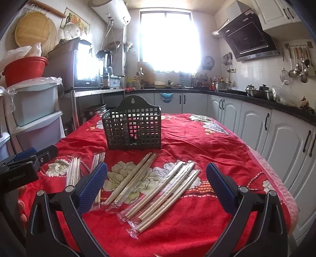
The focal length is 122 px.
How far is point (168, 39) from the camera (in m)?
1.94
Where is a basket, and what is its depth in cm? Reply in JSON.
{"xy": [133, 126], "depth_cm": 34.7}
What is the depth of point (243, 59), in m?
1.22
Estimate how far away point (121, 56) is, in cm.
170.4
